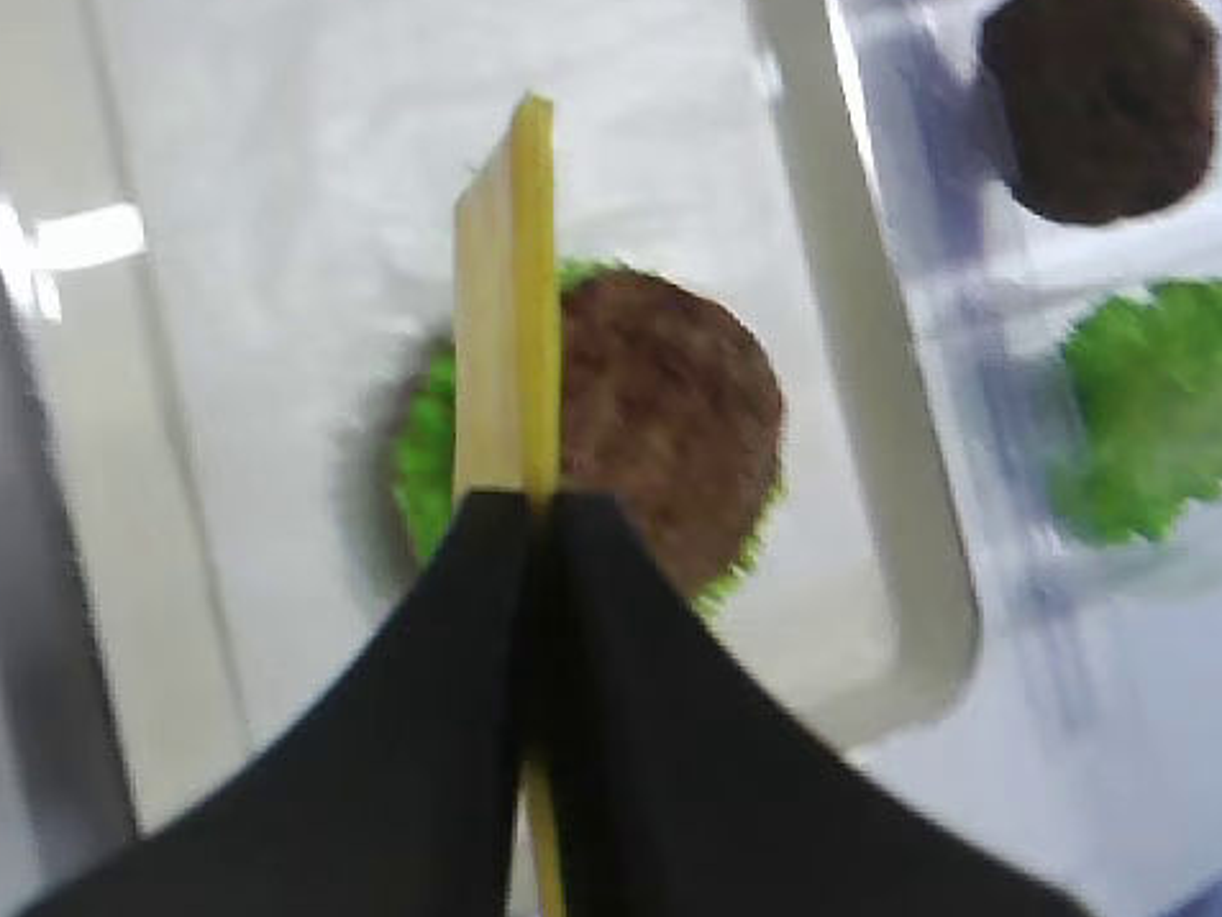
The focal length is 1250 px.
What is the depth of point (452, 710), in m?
0.079
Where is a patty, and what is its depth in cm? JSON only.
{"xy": [1100, 55], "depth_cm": 38.9}
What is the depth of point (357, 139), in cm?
35.6
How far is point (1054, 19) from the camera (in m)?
0.401
